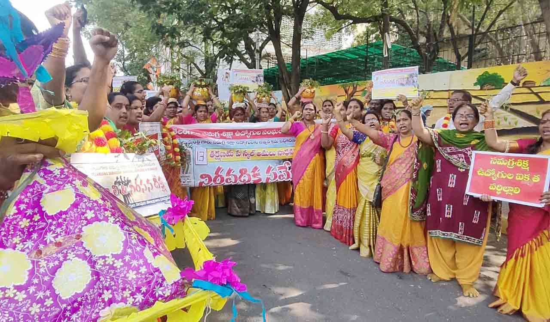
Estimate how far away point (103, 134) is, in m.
2.58
